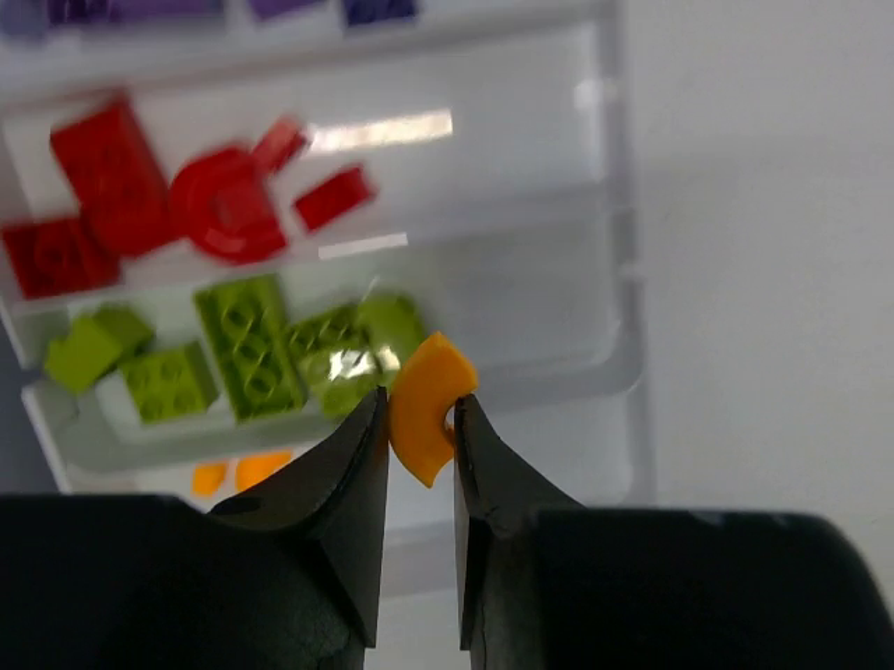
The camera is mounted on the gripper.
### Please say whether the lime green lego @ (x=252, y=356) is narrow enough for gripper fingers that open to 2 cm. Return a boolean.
False

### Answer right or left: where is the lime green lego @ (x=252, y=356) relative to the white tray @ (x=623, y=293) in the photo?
Left

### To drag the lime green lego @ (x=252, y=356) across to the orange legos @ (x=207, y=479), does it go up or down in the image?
Down

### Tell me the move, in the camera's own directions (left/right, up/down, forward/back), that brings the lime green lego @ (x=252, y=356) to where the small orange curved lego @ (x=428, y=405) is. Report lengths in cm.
Right by 8.0 cm, then down by 0.8 cm, then back by 10.7 cm

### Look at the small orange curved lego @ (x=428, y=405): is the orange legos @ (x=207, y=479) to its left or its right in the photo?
Left

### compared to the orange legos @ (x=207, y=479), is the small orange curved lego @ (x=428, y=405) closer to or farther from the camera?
Closer

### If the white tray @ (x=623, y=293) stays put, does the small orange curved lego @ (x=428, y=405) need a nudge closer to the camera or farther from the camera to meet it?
Farther

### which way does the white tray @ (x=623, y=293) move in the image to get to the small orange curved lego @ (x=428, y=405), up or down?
Down

